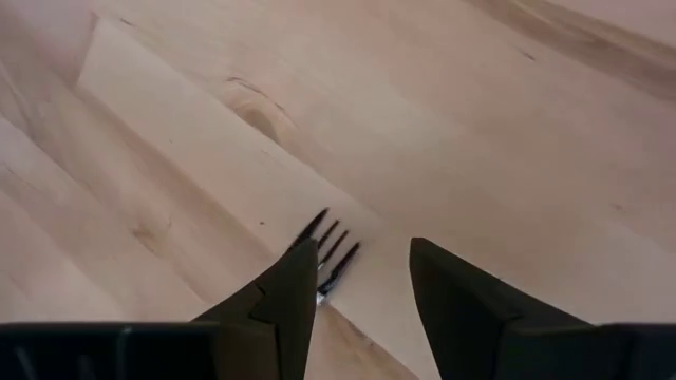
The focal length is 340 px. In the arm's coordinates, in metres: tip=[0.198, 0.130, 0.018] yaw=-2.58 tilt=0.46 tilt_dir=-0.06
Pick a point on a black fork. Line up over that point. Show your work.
Black fork: pixel (339, 270)
Spot straight below the gripper: (389, 233)
Gap right in the image ≈ -0.021 m
Gap up in the image ≈ -0.018 m
Image right, in the arm's axes = (cos(yaw), sin(yaw)) = (cos(-2.58), sin(-2.58)) = (-0.846, -0.533)
Image up, in the arm's axes = (-sin(yaw), cos(yaw)) = (0.533, -0.846)
Move = gap right · image right + gap up · image up = -0.021 · (-0.846, -0.533) + (-0.018) · (0.533, -0.846) = (0.008, 0.026) m
New position = tip + move = (0.198, 0.130) + (0.008, 0.026) = (0.206, 0.156) m
Length of the move = √(0.008² + 0.026²) = 0.027 m
Lined up already (within 0.02 m)? 0.027 ≥ 0.02, so no
